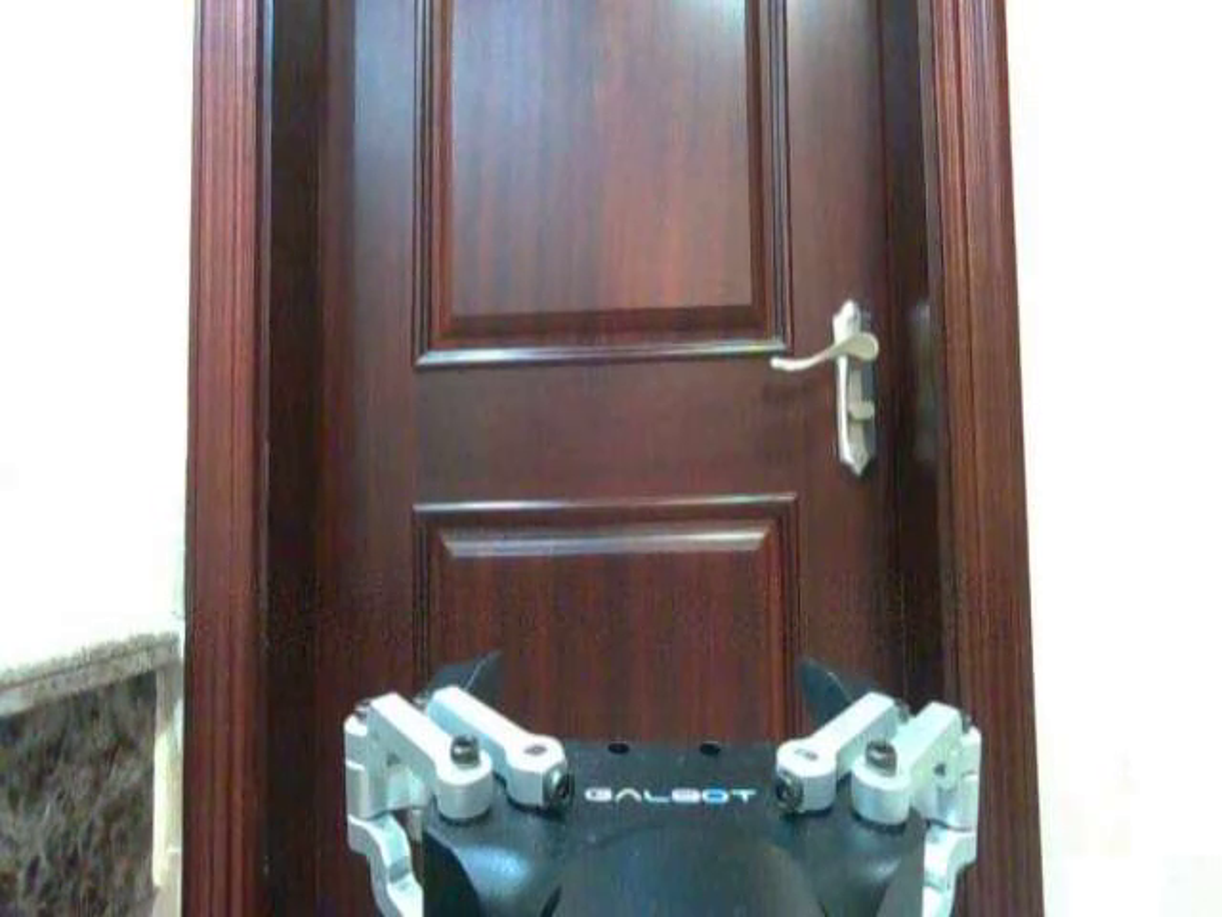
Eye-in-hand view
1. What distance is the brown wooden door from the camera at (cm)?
Approximately 71.8 centimeters
